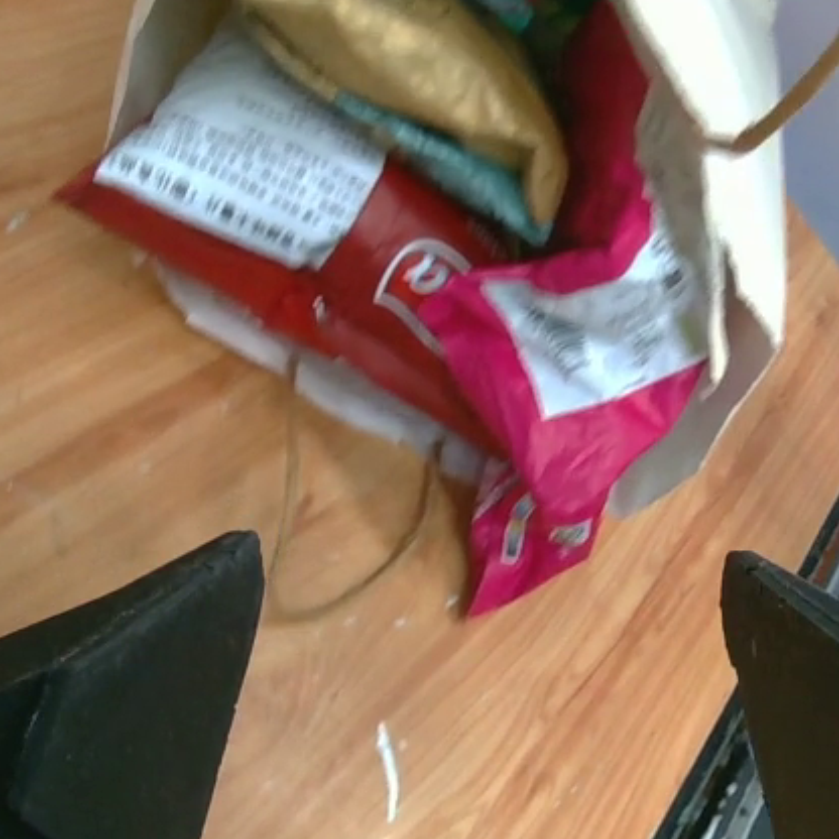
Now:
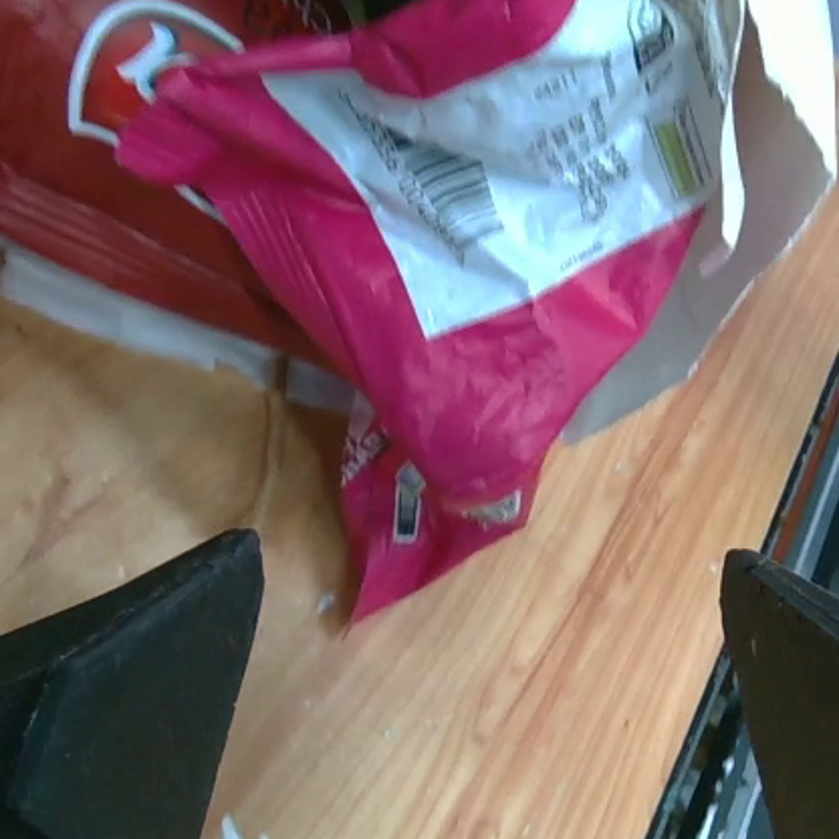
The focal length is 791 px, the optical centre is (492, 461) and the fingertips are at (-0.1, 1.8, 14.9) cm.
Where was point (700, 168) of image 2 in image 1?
[702, 339]
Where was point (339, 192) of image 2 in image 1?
[506, 339]
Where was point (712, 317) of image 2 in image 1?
[713, 428]
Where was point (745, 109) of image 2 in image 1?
[728, 309]
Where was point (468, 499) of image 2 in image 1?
[558, 520]
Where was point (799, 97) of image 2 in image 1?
[760, 305]
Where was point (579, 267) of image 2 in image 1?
[632, 389]
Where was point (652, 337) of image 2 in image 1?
[674, 435]
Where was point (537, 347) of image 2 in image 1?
[605, 429]
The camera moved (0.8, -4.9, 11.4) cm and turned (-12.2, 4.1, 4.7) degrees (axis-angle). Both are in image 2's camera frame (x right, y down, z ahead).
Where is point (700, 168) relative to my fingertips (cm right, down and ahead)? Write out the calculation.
Same point in image 1: (702, 339)
Lens distortion: small
Without the rotation = (702, 339) rotated by (12.2, -4.1, -4.7) degrees = (635, 146)
Shift in x = 635 − 700 = -65 px
Pixels from centre = 635 − 492 = 143 px
Depth = (focal length × move right − pixels from centre × move ahead) / shift = (791 × 0.8 − 143 × 11.4) / (-65) = (632.8 − 1630.2) / (-65) = -997.4 / (-65) = 15.3 cm
Right of the camera = (x − centre x) × depth / focal length = (700 − 492) × 15.3 / 791 = 4.0 cm
Down from the camera = (y − centre y) × depth / focal length = (168 − 461) × 15.3 / 791 = -5.7 cm
From the fingertips = (right, down, depth) − fingertips = (4.0, -5.7, 15.3) − (-0.1, 1.8, 14.9) = (4.1, -7.5, 0.4) cm
If I closed now, would that point be between the fingertips? no
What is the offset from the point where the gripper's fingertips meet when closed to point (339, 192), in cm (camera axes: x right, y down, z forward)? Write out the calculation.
Same point in image 1: (506, 339)
Lens distortion: small
Without the rotation = (506, 339) rotated by (12.2, -4.1, -4.7) degrees = (430, 159)
Shift in x = 430 − 339 = 91 px
Pixels from centre = 430 − 492 = -62 px
Depth = (focal length × move right − pixels from centre × move ahead) / shift = (791 × 0.8 − (-62) × 11.4) / 91 = (632.8 − (-706.8)) / 91 = 1339.6 / 91 = 14.7 cm
Right of the camera = (x − centre x) × depth / focal length = (339 − 492) × 14.7 / 791 = -2.8 cm
Down from the camera = (y − centre y) × depth / focal length = (192 − 461) × 14.7 / 791 = -5.0 cm
From the fingertips = (right, down, depth) − fingertips = (-2.8, -5.0, 14.7) − (-0.1, 1.8, 14.9) = (-2.7, -6.8, -0.2) cm
If I closed now, would that point be between the fingertips? no
